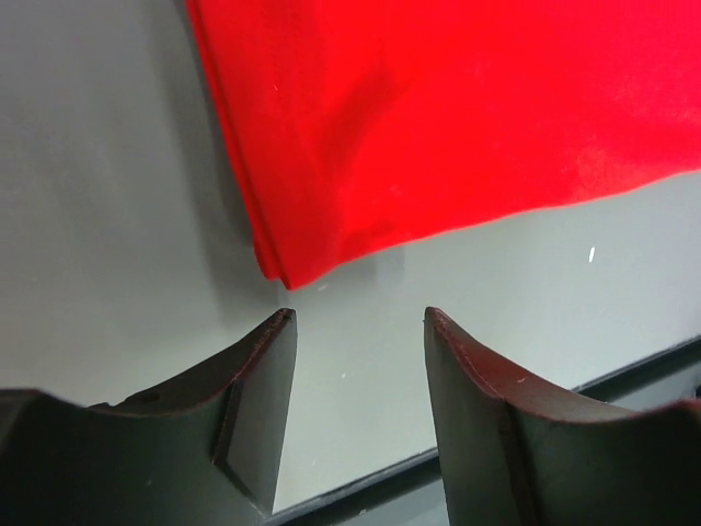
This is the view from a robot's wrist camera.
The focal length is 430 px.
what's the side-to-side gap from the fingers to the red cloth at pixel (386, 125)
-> right: 8 mm
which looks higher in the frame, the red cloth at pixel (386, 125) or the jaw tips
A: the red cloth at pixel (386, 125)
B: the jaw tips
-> A
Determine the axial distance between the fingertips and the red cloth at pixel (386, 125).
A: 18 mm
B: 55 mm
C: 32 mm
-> C
